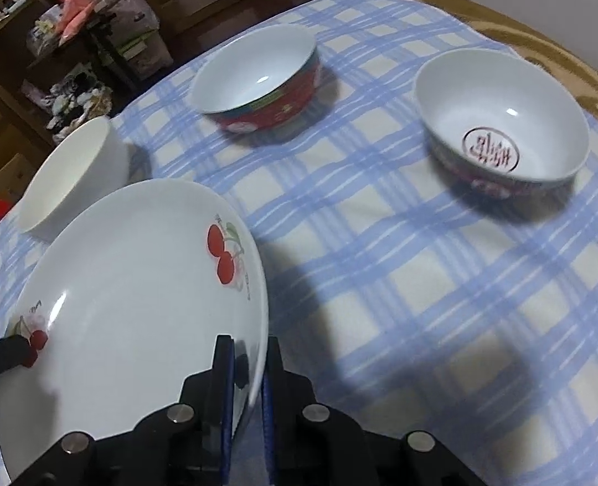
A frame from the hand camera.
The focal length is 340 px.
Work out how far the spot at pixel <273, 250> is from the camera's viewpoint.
20.7 cm
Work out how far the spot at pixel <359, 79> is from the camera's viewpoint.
26.3 cm
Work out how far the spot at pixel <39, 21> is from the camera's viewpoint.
76.7 cm
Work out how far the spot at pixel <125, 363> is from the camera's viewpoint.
14.9 cm
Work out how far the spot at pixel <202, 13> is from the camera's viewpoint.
158.9 cm
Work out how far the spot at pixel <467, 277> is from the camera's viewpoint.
16.8 cm
